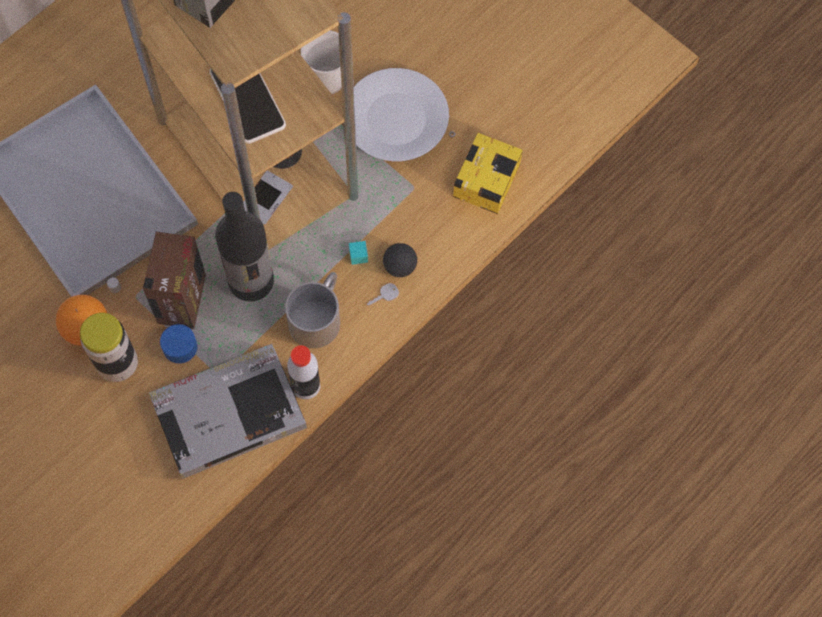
Q1. What's the camera depth reading for the jar?
Options: 138 centimetres | 216 centimetres | 88 centimetres | 56 centimetres
A1. 216 centimetres

Q2. What's the range from the camera to the card?
Options: 241 centimetres | 80 centimetres | 418 centimetres | 139 centimetres
A2. 241 centimetres

Q3. Could you estimate how far the cylinder at [178, 344] is from the camera?
Options: 228 centimetres | 83 centimetres | 138 centimetres
A3. 228 centimetres

Q4. Depth reading at the tray?
Options: 241 centimetres | 471 centimetres
A4. 241 centimetres

Q5. With the gripper opened to 9 centimetres, will the jar fit between the fingers?
Options: Yes | No
A5. Yes

Q6. Planning a pinch grasp on the cylinder at [178, 344]: how wide is it?
Options: 9 centimetres | 15 centimetres | 6 centimetres
A6. 6 centimetres

